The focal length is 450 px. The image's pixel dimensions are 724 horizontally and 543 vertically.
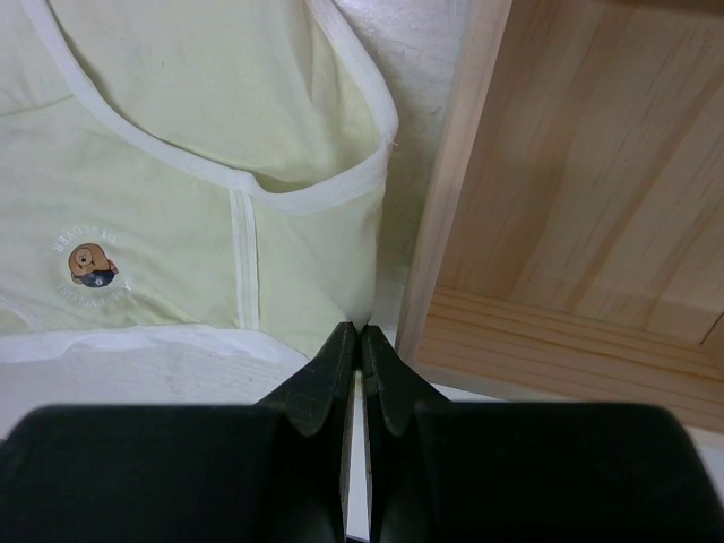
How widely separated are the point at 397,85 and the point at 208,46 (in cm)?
6.5

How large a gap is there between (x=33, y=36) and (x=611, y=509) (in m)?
0.21

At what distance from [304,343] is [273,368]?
30mm

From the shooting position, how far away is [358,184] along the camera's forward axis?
15.2 cm

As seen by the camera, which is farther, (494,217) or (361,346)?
(494,217)

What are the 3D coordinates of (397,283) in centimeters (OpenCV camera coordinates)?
(1.5, 0.5, 18.0)

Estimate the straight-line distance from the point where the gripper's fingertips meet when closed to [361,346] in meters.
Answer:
0.01

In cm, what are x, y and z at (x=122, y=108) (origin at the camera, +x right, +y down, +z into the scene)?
(-8.9, -6.1, 16.5)

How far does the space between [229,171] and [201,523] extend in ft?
0.51

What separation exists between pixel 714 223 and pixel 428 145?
0.10m

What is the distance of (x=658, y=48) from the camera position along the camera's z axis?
123mm

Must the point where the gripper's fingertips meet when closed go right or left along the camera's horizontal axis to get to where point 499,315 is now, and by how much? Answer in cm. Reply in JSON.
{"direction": "right", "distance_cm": 5.5}

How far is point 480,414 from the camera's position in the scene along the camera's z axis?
3.4 centimetres

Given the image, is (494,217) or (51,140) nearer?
(494,217)

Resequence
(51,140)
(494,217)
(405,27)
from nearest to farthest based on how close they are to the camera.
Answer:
(405,27), (494,217), (51,140)

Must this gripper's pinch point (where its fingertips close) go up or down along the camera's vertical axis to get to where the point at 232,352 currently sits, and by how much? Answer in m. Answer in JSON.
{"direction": "down", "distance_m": 0.022}

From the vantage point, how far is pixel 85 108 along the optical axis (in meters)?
0.17

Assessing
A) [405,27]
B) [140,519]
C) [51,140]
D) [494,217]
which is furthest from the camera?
[51,140]

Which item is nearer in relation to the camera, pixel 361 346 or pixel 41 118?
pixel 361 346

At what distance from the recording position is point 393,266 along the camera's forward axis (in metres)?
0.18

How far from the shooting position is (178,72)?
0.15m

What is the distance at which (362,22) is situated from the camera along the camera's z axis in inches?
5.32

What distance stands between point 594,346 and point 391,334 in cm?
7.8

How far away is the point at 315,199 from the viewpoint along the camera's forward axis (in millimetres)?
157

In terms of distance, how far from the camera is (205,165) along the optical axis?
0.17m

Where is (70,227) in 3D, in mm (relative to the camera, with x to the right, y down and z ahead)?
(-130, -19, 198)

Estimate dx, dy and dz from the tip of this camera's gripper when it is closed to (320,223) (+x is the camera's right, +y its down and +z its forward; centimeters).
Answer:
(-1.1, -3.6, 1.2)
